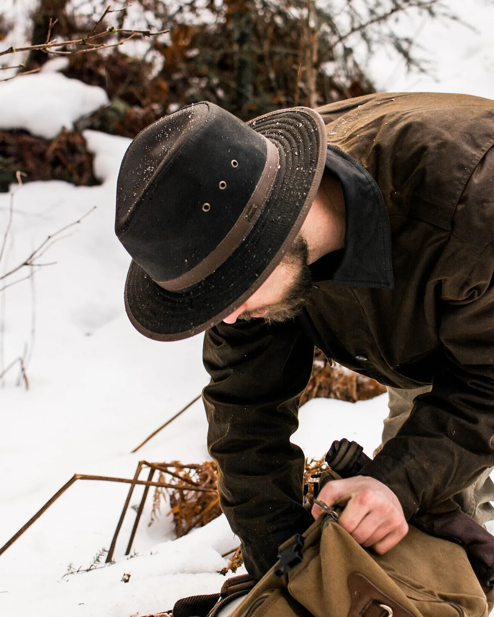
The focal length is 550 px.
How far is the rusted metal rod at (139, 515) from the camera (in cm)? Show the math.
Endpoints: (153, 467), (126, 554)
Real size ~ 37.5 cm
Apparent size = sqrt((153 - 126)**2 + (554 - 467)**2) = 91 px
Depth = focal length * real size / apparent size = 550 * 37.5 / 91 = 226.6 cm
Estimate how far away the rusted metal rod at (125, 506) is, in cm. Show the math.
Endpoints: (141, 461), (107, 562)
Real size ~ 41.5 cm
Apparent size = sqrt((141 - 107)**2 + (562 - 461)**2) = 107 px
Depth = focal length * real size / apparent size = 550 * 41.5 / 107 = 213.3 cm
